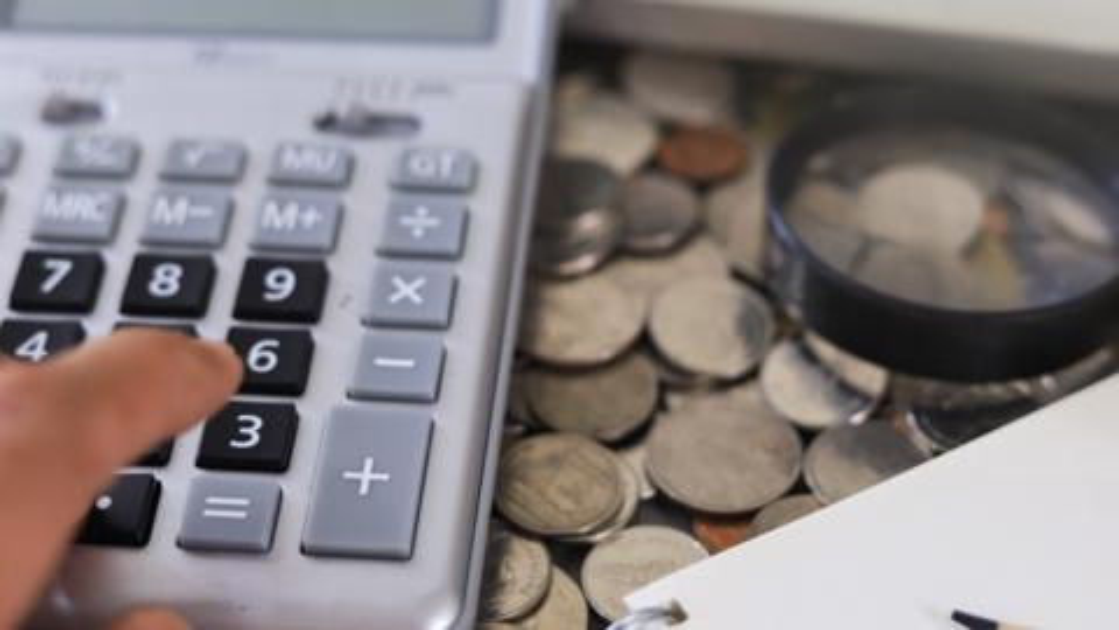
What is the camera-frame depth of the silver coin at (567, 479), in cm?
36.2
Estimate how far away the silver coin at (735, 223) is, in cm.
40.5
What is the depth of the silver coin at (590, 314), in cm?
38.6
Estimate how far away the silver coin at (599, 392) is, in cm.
37.6
